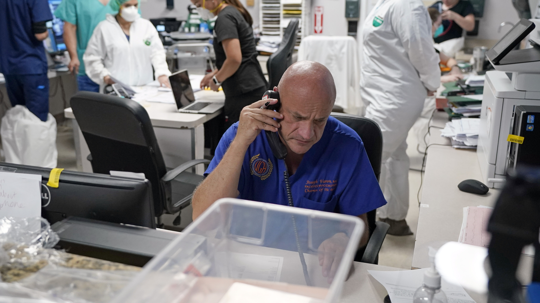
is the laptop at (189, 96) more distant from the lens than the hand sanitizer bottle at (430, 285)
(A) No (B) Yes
B
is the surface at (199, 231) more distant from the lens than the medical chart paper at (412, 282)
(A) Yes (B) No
B
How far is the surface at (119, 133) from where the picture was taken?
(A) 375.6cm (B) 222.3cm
B
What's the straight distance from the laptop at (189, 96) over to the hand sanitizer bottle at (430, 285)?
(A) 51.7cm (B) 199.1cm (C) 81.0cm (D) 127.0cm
B
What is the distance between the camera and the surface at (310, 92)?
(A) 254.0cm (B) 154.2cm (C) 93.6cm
B
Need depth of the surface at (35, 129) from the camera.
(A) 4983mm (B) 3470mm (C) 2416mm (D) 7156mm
B
